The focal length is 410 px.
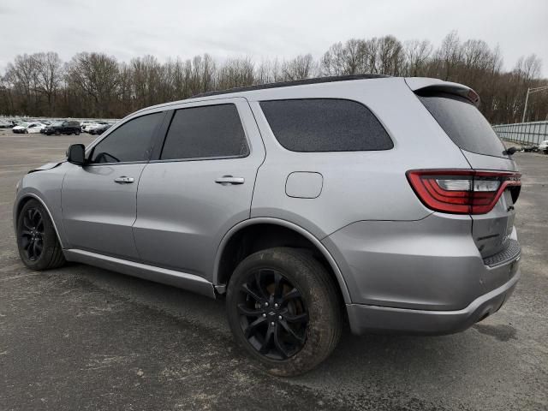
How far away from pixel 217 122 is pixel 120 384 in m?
1.83

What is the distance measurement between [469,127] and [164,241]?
87.0 inches

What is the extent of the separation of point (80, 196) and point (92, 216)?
0.79 ft

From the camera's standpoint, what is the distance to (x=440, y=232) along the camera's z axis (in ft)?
6.73

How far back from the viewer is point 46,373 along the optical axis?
2529mm

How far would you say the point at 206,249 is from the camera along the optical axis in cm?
284

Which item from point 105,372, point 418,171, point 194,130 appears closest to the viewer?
point 418,171

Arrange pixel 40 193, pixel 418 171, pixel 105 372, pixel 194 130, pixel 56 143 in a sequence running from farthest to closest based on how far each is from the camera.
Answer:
pixel 56 143 → pixel 40 193 → pixel 194 130 → pixel 105 372 → pixel 418 171

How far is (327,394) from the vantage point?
2.39m

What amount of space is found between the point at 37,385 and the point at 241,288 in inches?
51.4

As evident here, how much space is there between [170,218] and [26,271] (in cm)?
240

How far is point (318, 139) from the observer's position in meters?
2.47

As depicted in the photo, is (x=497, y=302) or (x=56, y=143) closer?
(x=497, y=302)

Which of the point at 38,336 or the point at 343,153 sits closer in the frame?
the point at 343,153

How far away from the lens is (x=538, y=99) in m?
76.8

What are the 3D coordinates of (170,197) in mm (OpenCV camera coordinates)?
(-759, -60, 3037)

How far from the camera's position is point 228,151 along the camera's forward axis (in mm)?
2861

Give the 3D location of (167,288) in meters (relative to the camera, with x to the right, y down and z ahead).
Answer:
(-1.03, 0.80, 3.98)

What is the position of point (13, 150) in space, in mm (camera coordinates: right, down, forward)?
(-16265, -3445, 25750)

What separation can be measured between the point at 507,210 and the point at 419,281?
2.61ft

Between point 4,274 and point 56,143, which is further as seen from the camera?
point 56,143

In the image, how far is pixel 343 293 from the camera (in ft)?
7.54

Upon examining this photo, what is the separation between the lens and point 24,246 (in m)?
4.47
